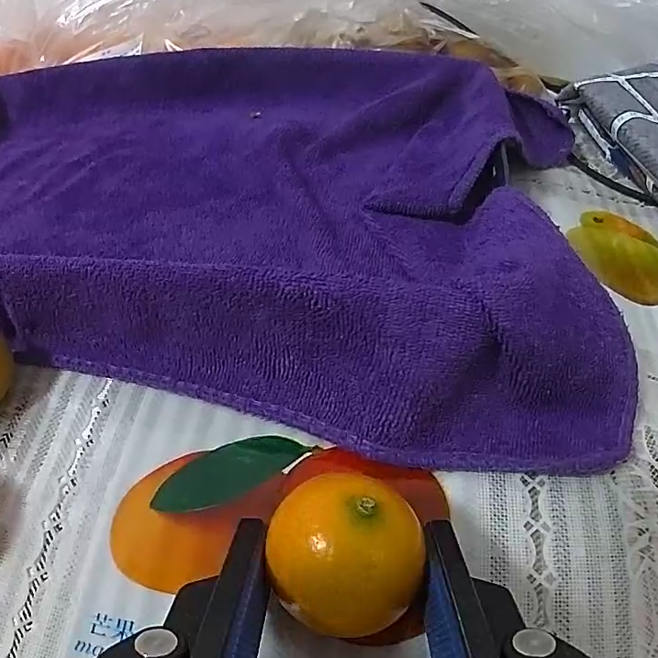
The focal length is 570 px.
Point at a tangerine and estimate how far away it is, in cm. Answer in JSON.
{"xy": [345, 555], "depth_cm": 9.8}
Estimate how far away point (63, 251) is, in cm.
20.0
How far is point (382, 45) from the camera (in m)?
0.28
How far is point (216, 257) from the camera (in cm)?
19.3
